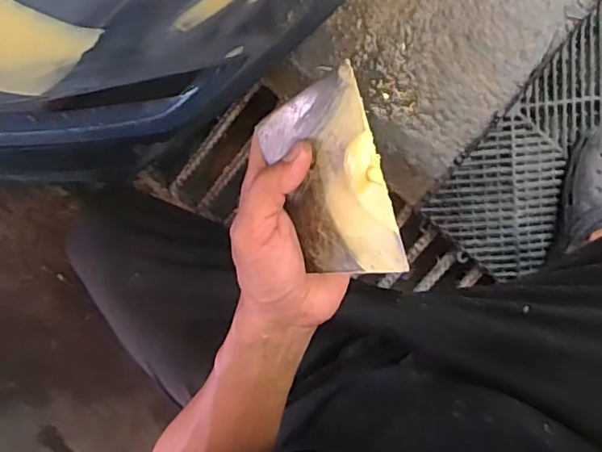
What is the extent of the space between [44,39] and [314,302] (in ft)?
0.733

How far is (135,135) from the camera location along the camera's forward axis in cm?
59.6

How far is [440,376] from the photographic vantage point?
52.4 cm

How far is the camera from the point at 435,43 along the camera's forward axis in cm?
81.7

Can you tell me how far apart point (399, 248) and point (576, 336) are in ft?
0.757

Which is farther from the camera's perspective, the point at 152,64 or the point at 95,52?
the point at 152,64

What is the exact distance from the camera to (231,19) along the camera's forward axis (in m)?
0.352

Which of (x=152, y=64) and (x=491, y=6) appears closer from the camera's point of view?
(x=152, y=64)

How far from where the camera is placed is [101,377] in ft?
3.068

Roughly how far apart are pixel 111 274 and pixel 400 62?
0.499 m

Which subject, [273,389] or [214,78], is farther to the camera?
[214,78]

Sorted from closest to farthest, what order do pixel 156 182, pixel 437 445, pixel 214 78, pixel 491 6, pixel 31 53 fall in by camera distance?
1. pixel 31 53
2. pixel 437 445
3. pixel 214 78
4. pixel 491 6
5. pixel 156 182

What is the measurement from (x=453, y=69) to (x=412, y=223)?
9.12 inches

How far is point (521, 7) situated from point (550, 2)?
0.136 ft

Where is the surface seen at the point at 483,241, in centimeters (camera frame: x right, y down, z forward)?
(27.3, 2.3, 85.1)

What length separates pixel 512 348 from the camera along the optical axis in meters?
0.493

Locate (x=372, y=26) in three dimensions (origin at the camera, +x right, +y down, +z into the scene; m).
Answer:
(0.103, -0.287, 0.819)

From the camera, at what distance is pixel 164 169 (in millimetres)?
886

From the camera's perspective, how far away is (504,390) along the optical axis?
513mm

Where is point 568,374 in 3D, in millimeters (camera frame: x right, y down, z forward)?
(223, 124, 475)

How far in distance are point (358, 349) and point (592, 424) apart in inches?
8.61

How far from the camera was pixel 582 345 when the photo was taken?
46.0 cm

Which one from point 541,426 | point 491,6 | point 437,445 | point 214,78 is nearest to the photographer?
point 437,445
